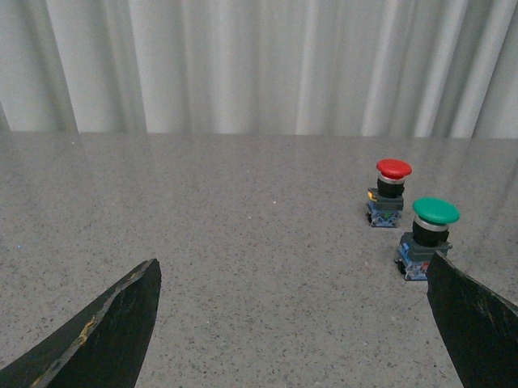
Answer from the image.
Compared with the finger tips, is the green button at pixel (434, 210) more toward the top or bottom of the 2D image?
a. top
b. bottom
a. top
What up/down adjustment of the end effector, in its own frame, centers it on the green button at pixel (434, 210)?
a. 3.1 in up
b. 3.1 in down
b. 3.1 in down
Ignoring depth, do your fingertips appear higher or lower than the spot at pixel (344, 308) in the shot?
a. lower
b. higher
b. higher
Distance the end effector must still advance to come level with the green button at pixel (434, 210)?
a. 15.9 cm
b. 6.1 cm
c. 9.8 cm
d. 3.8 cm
a. 15.9 cm
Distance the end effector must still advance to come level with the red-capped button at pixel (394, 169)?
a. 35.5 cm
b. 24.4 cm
b. 24.4 cm
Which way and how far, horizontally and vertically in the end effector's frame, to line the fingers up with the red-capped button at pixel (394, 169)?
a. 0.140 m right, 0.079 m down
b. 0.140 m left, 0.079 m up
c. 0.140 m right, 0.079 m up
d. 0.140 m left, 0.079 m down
a. 0.140 m right, 0.079 m down
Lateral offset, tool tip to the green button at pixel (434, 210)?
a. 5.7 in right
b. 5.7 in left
a. 5.7 in right
